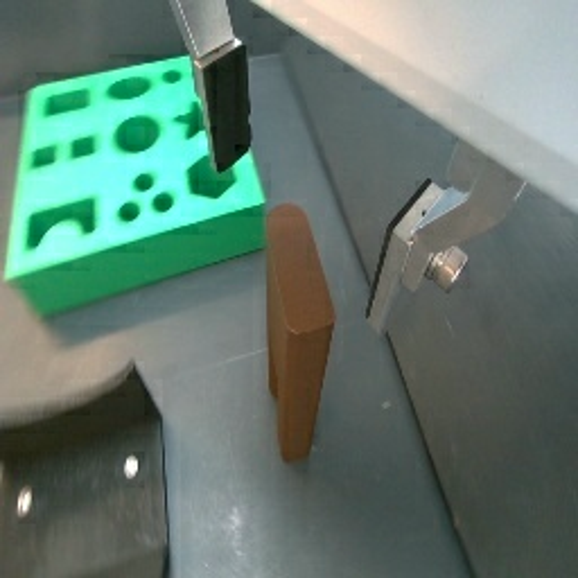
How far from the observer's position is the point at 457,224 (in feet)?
0.327

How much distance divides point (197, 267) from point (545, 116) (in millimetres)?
331

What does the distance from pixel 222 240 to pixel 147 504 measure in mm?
186

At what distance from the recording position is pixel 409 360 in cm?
30.5

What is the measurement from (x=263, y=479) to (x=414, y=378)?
14.1 cm

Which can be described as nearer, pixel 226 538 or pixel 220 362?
pixel 226 538

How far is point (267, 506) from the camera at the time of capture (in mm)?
267

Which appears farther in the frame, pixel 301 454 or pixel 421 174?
pixel 421 174

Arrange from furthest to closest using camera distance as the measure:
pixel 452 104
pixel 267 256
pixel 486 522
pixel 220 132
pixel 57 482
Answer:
pixel 57 482 → pixel 486 522 → pixel 267 256 → pixel 220 132 → pixel 452 104

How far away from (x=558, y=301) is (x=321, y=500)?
0.645ft

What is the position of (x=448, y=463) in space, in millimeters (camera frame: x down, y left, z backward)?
(100, -126, -267)

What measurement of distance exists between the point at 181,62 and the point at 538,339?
447mm

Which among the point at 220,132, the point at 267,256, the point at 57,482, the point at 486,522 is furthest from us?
the point at 57,482

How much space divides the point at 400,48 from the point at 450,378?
0.811ft

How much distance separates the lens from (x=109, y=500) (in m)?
0.260

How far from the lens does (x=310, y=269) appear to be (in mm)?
175

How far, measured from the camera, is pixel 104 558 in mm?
243

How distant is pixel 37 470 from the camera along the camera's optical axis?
267 millimetres

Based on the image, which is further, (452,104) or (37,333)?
(37,333)

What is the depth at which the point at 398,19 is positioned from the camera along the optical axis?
0.073m

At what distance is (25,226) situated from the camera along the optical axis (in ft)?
1.056

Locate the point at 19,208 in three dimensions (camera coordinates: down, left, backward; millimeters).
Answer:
(-57, 250, -332)

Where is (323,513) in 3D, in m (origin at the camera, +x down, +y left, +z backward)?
(0.128, -0.031, -0.265)
